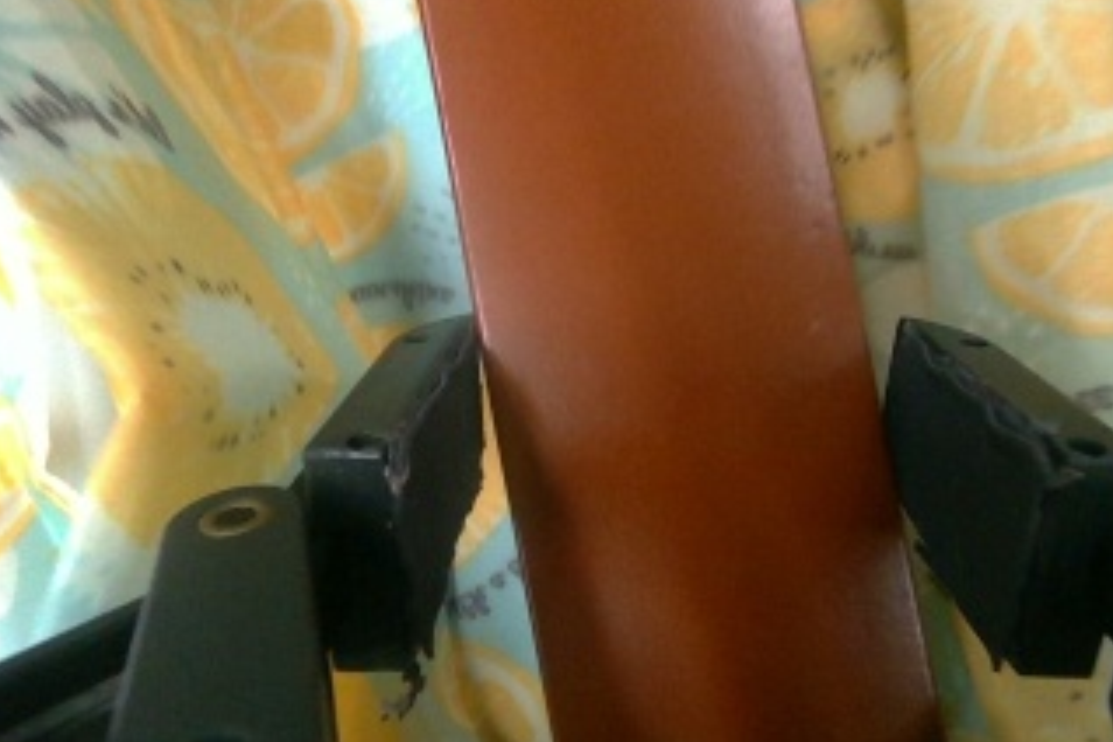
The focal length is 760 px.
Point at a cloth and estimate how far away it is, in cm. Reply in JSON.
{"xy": [162, 243], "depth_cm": 8.1}
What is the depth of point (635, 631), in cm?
9.0
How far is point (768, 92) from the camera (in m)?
0.091
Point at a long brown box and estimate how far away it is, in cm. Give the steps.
Location: (698, 481)
Edge pixels: (486, 372), (855, 303)
Apparent size = sqrt((855 - 486)**2 + (372 - 303)**2) = 375 px
Actual size ~ 4.5 cm
Distance from the camera = focal length * actual size / apparent size = 760 * 4.5 / 375 = 9.1 cm
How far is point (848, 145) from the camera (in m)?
0.149
